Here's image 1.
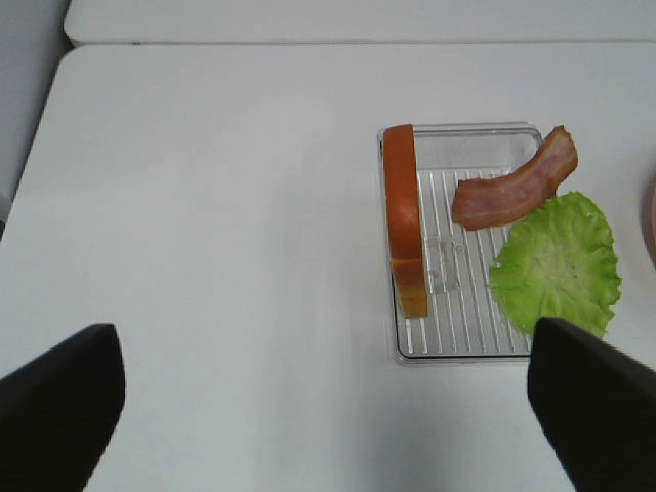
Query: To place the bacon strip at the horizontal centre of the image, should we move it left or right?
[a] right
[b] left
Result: b
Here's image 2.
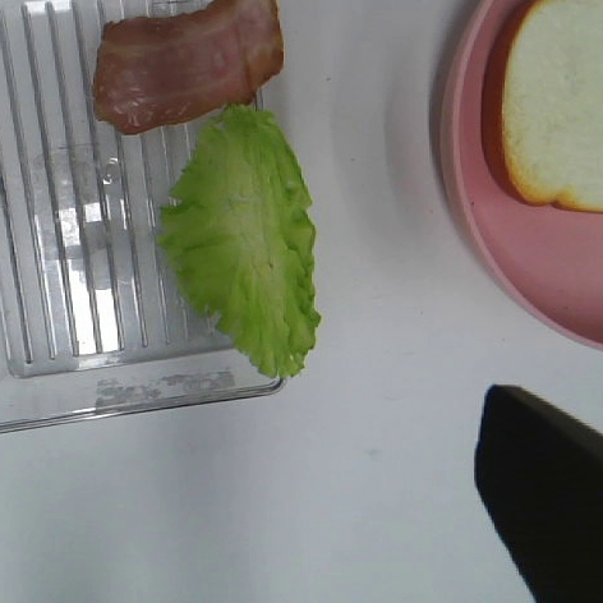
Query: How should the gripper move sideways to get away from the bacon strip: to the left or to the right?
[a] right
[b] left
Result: a
